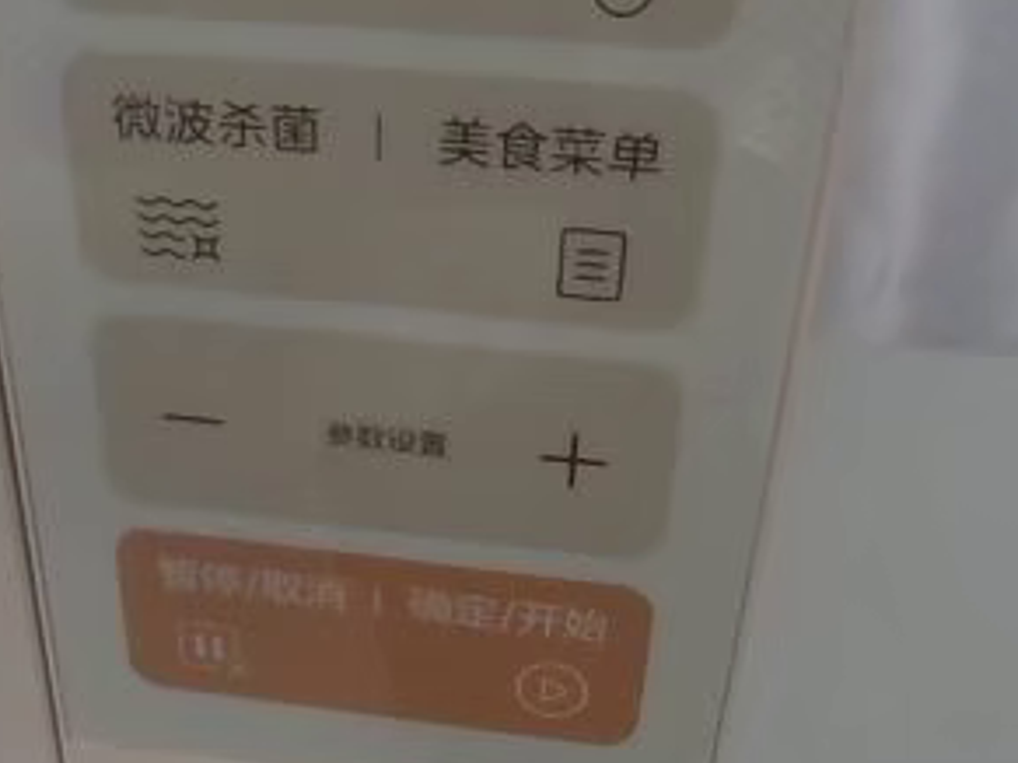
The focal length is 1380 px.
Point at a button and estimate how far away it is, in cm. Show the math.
Position in the image: (320, 428)
Edges: (103, 404), (670, 465)
Size in pixels = √((670 − 103)² + (465 − 404)²) = 570 px
Physical size ≈ 5.7 cm
Distance = focal length × physical size / size in pixels = 1380 × 5.7 / 570 = 13.8 cm
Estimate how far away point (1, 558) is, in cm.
15.5
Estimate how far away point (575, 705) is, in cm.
15.2
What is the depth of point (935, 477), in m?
0.334
